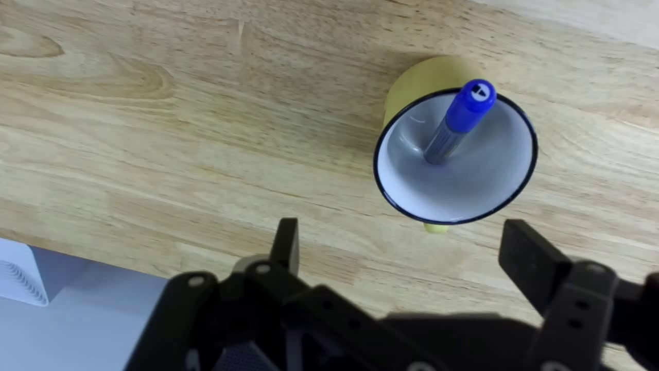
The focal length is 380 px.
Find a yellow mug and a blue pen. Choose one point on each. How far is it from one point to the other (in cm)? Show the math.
Yellow mug: at (454, 192), depth ≈ 27.3 cm
Blue pen: at (474, 99), depth ≈ 18.4 cm
Offset in the image plane ≈ 5.0 cm
Depth offset = 27.3 - 18.4 = 8.9 cm
Total distance = sqrt(offset in the image plane^2 + depth offset^2) = sqrt(5.0^2 + 8.9^2) = 10.2 cm
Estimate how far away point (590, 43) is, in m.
0.262
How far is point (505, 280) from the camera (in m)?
0.399
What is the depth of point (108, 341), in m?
0.941
